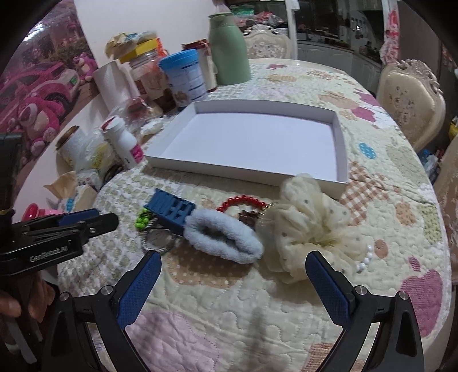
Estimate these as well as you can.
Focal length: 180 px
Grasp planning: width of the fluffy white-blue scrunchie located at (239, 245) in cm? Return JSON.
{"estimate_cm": 4.1}
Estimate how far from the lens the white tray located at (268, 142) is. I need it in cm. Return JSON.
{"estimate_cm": 29.5}
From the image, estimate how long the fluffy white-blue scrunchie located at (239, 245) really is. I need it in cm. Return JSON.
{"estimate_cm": 8.3}
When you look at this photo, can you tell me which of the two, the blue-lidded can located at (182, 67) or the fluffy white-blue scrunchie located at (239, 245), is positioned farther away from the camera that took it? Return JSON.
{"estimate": "blue-lidded can"}
